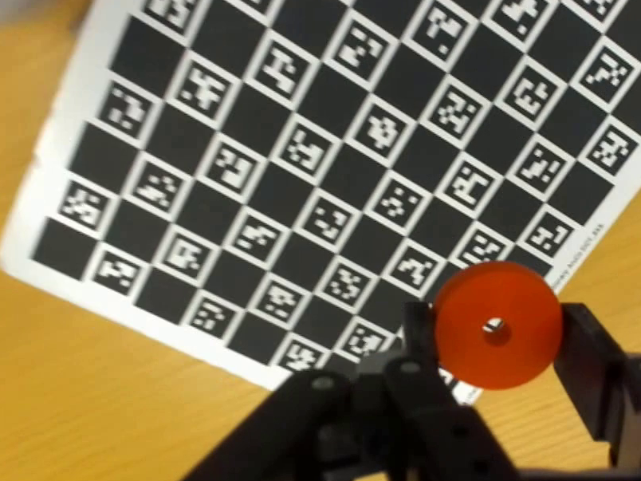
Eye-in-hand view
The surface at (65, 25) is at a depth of 22.6 cm.
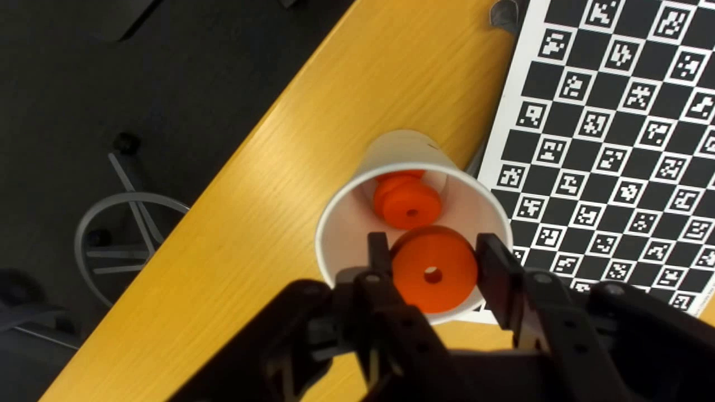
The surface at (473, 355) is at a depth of 9.6 cm.
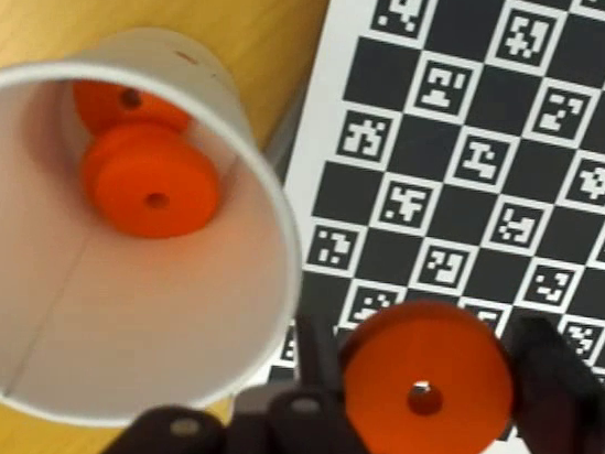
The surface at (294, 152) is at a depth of 25.6 cm.
